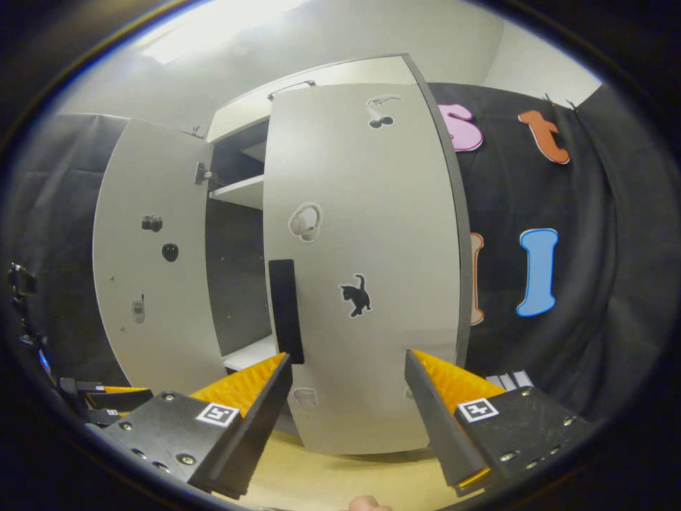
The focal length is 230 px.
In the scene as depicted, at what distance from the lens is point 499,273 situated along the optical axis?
0.471 meters

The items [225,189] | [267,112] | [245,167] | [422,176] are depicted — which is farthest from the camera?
[245,167]

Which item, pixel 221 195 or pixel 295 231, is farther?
pixel 221 195

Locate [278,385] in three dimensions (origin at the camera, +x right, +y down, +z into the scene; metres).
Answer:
(-0.036, 0.085, 0.108)

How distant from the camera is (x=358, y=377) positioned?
0.171 metres

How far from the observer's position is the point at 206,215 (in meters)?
0.437

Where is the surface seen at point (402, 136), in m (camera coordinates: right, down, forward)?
(0.056, -0.123, 0.175)

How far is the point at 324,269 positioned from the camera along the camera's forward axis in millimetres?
179

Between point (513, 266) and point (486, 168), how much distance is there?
12.02 inches

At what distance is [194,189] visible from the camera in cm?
38.6

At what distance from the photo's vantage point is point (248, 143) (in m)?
0.460

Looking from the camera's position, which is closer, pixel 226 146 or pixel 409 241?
pixel 409 241

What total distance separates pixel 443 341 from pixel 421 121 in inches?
9.05

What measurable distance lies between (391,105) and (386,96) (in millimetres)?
17

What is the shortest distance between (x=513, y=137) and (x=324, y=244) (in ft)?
2.314

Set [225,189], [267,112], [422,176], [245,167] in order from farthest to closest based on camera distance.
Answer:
[245,167] > [225,189] > [267,112] > [422,176]

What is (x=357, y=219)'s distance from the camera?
177mm

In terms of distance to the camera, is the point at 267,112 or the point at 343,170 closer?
the point at 343,170

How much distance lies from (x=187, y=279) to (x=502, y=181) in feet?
2.578

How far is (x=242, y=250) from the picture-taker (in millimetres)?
547

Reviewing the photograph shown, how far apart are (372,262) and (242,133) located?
45.4 centimetres

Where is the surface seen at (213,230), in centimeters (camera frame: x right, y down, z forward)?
(-28.8, -6.5, 45.7)

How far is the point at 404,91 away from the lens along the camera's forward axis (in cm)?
17.6
